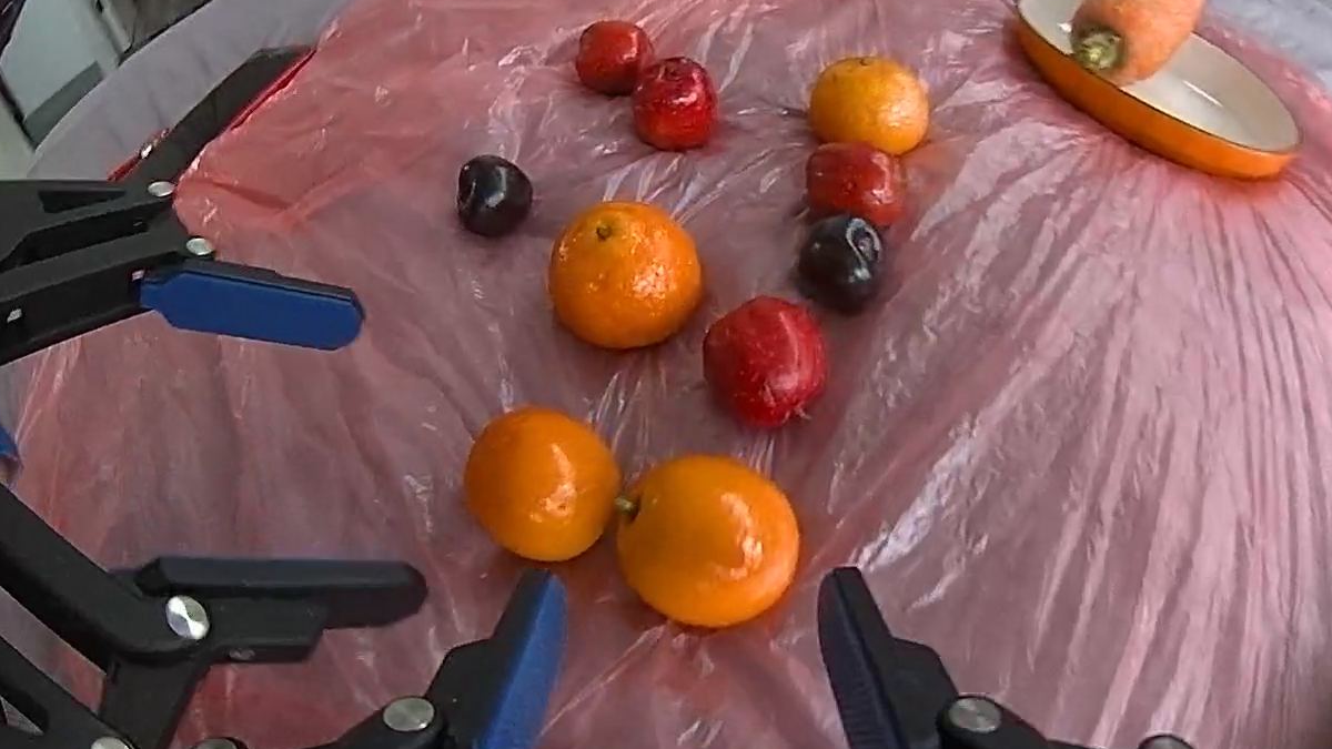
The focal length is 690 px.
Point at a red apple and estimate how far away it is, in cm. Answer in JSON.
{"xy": [763, 351], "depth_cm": 17.1}
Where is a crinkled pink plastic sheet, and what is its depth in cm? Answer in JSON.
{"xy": [1139, 416], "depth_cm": 16.1}
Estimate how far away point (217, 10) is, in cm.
41.8
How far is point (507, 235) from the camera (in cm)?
22.4
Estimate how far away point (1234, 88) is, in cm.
25.9
